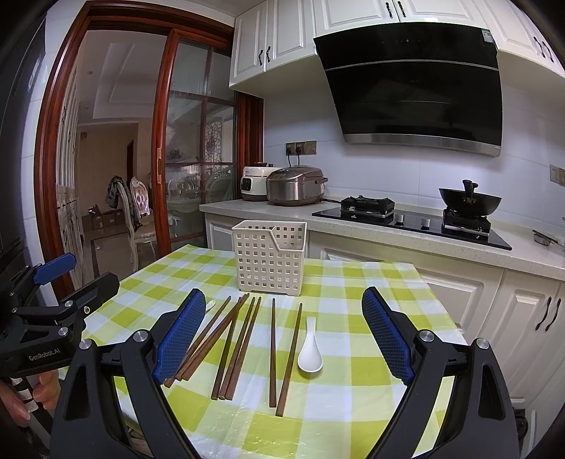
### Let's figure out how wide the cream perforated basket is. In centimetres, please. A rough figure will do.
approx. 14 cm

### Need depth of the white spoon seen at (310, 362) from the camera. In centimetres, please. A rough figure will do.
approx. 26 cm

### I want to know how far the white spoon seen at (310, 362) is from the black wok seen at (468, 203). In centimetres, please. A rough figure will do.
approx. 75 cm

